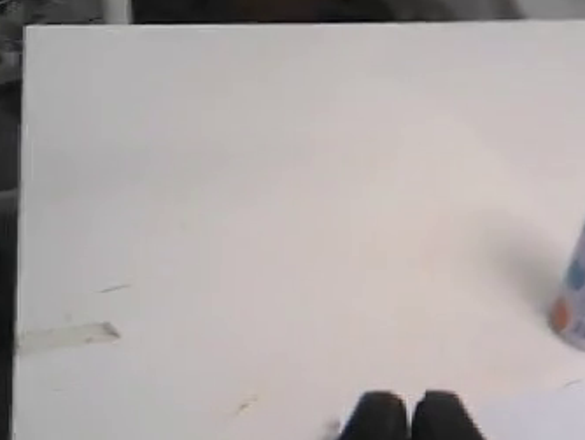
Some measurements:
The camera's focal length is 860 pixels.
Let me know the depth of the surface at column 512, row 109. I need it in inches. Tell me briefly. The distance between the lens and the surface at column 512, row 109 is 35.6 in.
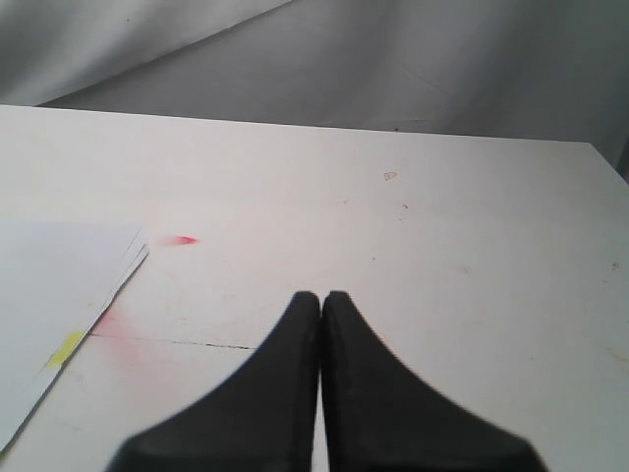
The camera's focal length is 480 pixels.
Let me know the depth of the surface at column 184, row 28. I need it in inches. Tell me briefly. The distance between the lens and the surface at column 184, row 28 is 33.6 in.
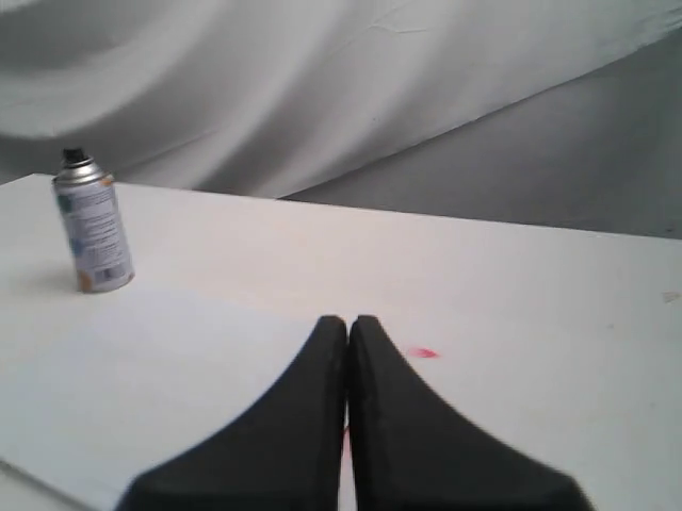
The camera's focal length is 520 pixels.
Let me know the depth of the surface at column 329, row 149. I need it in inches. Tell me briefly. The distance between the lens and the surface at column 329, row 149 is 40.0 in.
